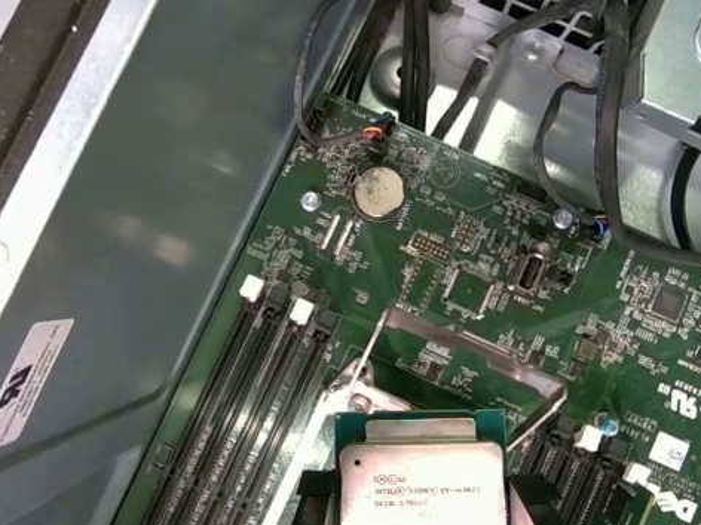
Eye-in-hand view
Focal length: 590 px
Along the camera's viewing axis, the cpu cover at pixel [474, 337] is 23.0 cm out.
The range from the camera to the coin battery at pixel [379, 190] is 23.0 cm.
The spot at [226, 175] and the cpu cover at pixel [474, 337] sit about 11.3 cm from each other.
